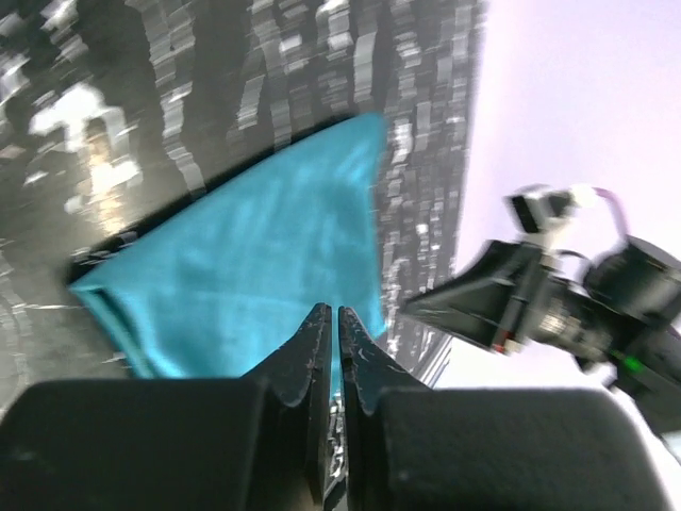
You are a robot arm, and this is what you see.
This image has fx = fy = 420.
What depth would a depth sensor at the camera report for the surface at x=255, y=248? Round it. 25 cm, roughly.
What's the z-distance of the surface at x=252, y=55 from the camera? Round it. I'd say 22 cm.
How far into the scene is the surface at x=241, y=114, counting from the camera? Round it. 23 cm or so.
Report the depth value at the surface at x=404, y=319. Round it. It's 54 cm away.
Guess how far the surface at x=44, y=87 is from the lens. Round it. Maybe 14 cm.
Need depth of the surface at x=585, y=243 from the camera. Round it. Around 64 cm.
